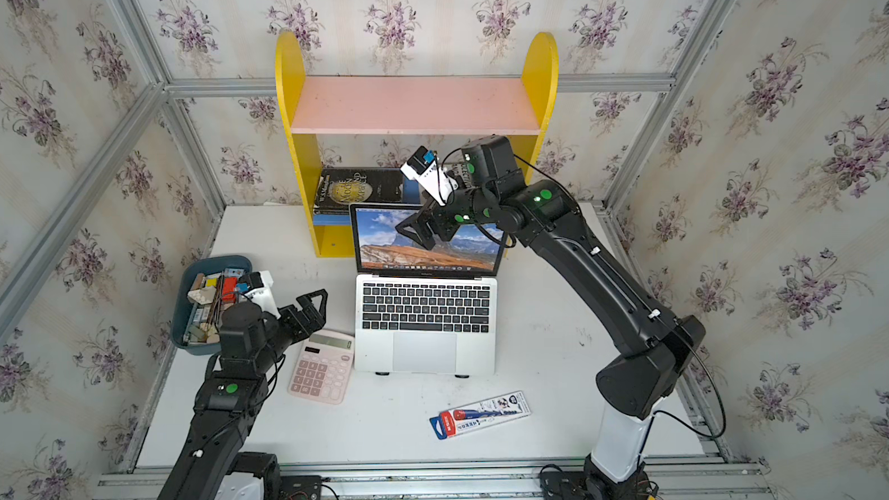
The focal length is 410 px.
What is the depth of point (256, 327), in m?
0.598
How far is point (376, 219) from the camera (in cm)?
76.8
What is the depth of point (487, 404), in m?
0.845
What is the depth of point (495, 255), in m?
0.831
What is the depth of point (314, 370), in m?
0.885
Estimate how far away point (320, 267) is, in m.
1.087
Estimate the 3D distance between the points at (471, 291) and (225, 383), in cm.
51.2
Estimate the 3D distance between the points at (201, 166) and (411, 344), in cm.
74.8
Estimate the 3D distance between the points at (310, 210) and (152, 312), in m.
0.433
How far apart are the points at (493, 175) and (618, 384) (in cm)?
30.6
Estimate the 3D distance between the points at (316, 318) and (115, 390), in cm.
47.1
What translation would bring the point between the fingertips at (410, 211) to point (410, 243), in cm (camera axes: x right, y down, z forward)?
0.1, 5.7, 7.0
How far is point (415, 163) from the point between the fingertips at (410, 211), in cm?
13.8
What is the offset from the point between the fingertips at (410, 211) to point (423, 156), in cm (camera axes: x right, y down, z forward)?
1.8, -7.6, -12.1
